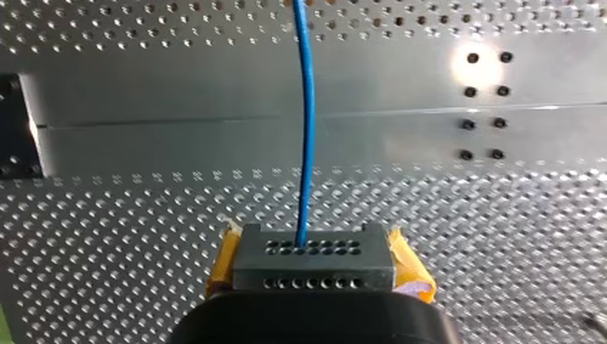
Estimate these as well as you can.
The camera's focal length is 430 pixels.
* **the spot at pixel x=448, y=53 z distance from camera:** 396 mm.
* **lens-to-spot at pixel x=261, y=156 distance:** 425 mm.
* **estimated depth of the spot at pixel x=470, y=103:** 409 mm.
